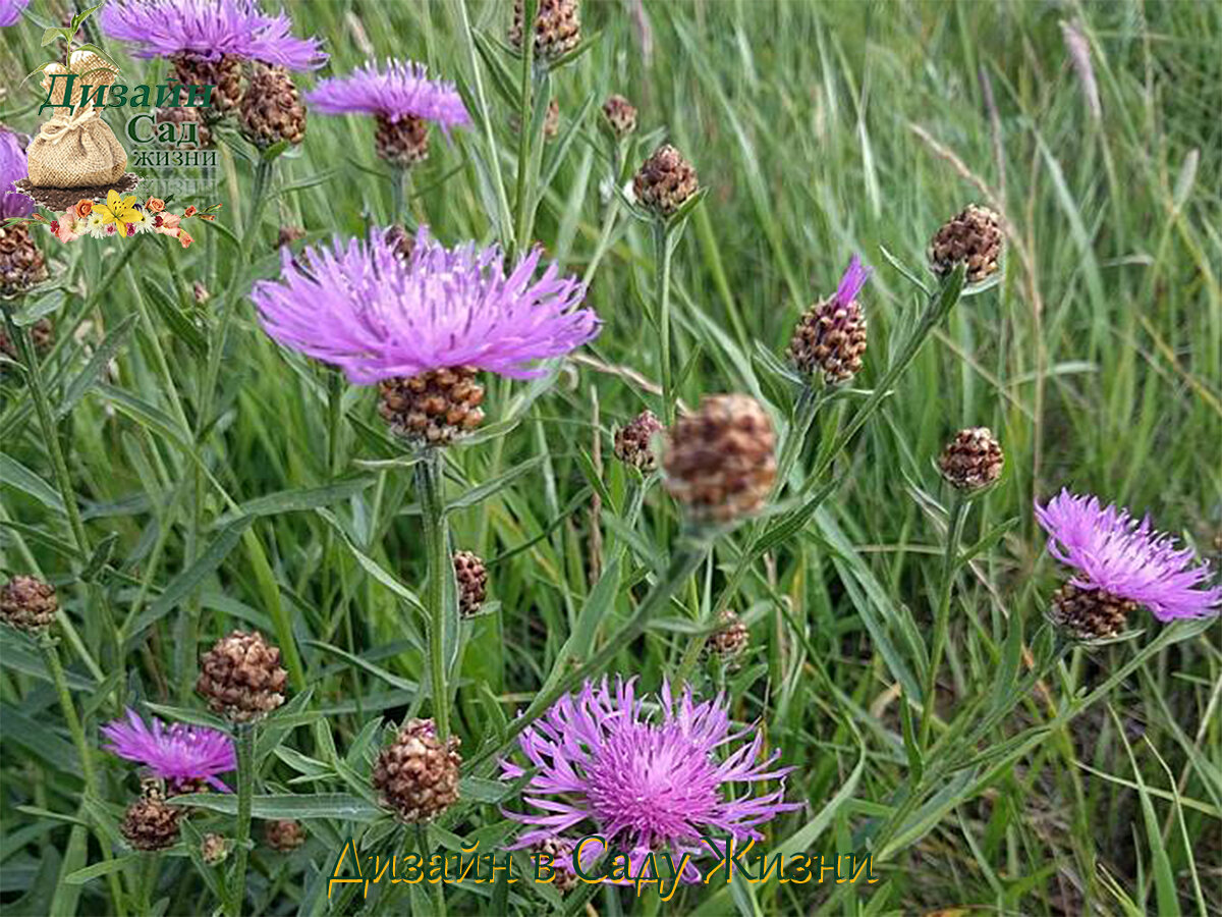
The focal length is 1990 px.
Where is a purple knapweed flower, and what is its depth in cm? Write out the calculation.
Location: (422, 308)
Edges: (253, 301), (598, 320)
Size in the image = √((598 − 253)² + (320 − 301)²) = 346 px
True size ≈ 4.4 cm
Distance from the camera = focal length × true size / size in the image = 1990 × 4.4 / 346 = 25.3 cm
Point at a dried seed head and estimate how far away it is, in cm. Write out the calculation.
Location: (721, 459)
Edges: (703, 521), (739, 395)
Size in the image = √((739 − 703)² + (521 − 395)²) = 131 px
True size ≈ 1.5 cm
Distance from the camera = focal length × true size / size in the image = 1990 × 1.5 / 131 = 22.8 cm
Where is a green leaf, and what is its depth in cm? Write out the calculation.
Location: (96, 366)
Edges: (56, 418), (134, 312)
Size in the image = √((134 − 56)² + (418 − 312)²) = 132 px
True size ≈ 2.1 cm
Distance from the camera = focal length × true size / size in the image = 1990 × 2.1 / 132 = 31.7 cm
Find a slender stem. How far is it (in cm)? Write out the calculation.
Location: (435, 579)
Edges: (430, 448), (442, 740)
Size in the image = √((442 − 430)² + (740 − 448)²) = 292 px
True size ≈ 3.9 cm
Distance from the camera = focal length × true size / size in the image = 1990 × 3.9 / 292 = 26.6 cm
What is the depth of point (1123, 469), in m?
0.459
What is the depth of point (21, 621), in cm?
31.5
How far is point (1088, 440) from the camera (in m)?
0.462
